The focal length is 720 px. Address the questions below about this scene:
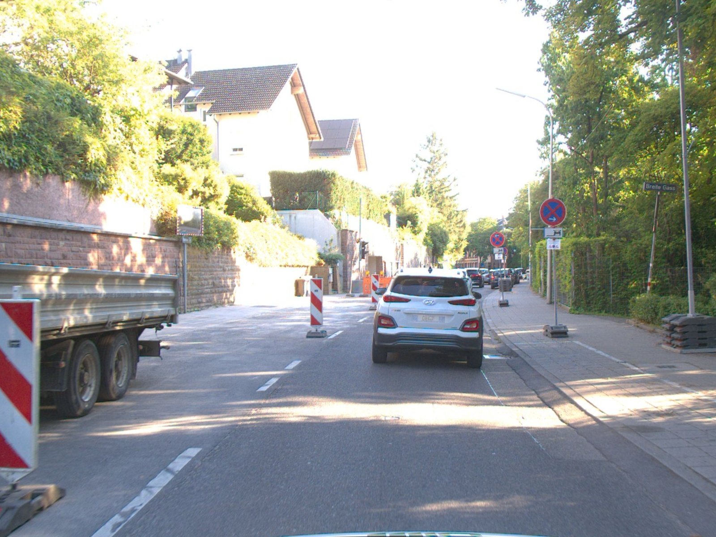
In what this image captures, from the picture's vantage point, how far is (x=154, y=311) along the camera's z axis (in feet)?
30.5

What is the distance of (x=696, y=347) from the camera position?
1208 centimetres

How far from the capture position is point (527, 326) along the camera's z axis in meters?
18.3

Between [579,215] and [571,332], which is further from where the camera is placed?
[579,215]

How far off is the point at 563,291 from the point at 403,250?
37988 mm

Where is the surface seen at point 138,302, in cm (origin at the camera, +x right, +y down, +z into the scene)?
(-263, 39, 877)

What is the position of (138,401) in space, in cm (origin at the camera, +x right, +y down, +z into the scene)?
(-256, 148, 854)

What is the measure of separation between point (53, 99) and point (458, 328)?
1247cm

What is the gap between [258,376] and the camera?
10.3 metres

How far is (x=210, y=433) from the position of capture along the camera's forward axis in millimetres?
6696

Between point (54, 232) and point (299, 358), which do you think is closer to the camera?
point (299, 358)

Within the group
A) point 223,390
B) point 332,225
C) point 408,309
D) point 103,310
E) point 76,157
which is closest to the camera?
point 103,310

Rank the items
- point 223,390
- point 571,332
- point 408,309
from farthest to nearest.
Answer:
point 571,332, point 408,309, point 223,390

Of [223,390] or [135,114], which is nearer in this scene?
[223,390]

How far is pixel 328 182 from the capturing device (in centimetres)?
4751

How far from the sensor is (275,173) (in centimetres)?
4829

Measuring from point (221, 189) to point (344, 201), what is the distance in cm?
1290

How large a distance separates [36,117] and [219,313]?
31.4 ft

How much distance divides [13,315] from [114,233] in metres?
15.3

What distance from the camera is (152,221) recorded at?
23.7 metres

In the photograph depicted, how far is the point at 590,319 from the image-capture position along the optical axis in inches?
814

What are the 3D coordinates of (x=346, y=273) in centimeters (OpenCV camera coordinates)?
(-72, 31, 4615)

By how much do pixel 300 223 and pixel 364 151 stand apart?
30498mm
